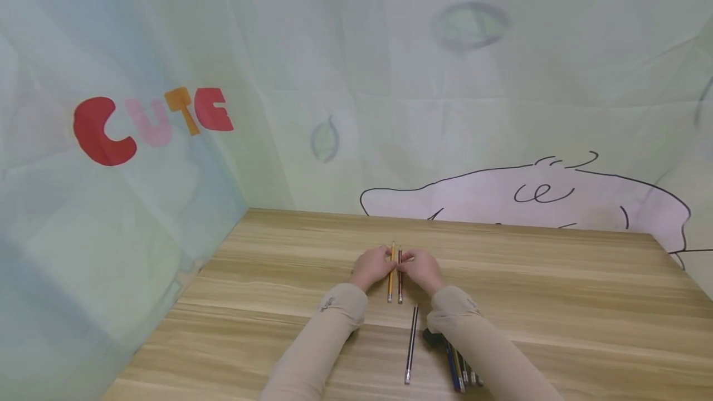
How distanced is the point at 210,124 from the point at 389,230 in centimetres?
47.5

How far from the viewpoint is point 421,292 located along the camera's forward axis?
52.2 centimetres

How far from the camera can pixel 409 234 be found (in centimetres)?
65.5

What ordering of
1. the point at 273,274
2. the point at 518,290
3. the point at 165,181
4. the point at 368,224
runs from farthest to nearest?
the point at 368,224
the point at 273,274
the point at 518,290
the point at 165,181

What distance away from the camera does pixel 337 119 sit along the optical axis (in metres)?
0.549

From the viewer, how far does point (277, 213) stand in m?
0.714

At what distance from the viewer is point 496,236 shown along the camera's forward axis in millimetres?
638

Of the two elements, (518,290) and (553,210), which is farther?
(553,210)

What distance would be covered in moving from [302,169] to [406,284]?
0.368 meters

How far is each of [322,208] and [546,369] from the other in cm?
56.3

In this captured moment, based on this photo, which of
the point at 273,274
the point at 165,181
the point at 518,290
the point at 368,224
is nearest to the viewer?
the point at 165,181

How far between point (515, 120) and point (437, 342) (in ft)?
1.467

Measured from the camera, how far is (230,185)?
2.156 ft

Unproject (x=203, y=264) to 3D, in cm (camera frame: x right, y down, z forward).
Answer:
(-35.5, 15.4, 59.0)

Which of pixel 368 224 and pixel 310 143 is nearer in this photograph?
pixel 310 143

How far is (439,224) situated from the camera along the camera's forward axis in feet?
2.234

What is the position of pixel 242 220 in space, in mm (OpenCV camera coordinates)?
(-323, 56, 702)

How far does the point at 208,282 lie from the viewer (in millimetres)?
564

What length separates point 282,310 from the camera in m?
0.518

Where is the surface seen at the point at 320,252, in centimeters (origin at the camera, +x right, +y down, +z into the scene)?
(-10.6, 12.9, 61.3)

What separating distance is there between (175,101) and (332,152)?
30.2 cm

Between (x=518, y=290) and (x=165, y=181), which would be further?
(x=518, y=290)

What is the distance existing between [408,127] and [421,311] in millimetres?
384
